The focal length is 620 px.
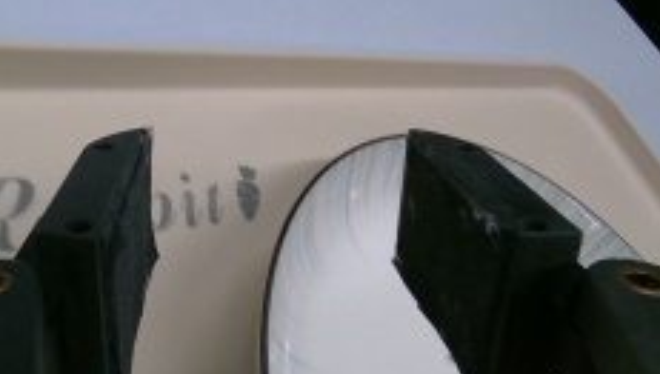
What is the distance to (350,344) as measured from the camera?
0.182 meters

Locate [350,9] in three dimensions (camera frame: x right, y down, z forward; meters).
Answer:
(0.008, -0.082, 0.289)

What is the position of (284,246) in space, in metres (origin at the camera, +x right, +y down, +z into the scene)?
(-0.013, 0.016, 0.166)

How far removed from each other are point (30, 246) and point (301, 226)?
0.346ft

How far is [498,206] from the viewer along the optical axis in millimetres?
88

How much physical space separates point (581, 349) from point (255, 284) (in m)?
0.107

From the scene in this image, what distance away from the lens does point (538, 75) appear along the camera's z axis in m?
0.343

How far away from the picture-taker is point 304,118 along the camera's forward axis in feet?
0.739

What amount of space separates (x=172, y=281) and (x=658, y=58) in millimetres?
471

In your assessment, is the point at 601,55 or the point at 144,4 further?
the point at 601,55

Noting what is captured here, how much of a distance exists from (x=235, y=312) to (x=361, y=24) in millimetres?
168

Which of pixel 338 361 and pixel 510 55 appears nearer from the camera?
pixel 338 361

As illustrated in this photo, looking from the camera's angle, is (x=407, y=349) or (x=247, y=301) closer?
(x=247, y=301)

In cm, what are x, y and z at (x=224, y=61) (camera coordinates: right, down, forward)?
(-3.5, -4.2, 20.3)

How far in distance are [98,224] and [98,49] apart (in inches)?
4.48

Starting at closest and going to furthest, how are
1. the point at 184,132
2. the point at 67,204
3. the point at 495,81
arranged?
the point at 67,204 < the point at 184,132 < the point at 495,81

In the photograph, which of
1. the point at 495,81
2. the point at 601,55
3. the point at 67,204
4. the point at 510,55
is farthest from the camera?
the point at 601,55

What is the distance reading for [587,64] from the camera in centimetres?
41.8

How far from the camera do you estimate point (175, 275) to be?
160 mm

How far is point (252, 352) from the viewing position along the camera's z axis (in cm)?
16.2

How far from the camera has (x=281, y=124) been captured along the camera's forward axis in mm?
217

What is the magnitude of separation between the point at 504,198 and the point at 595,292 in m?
0.018

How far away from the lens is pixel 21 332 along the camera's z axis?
0.061m
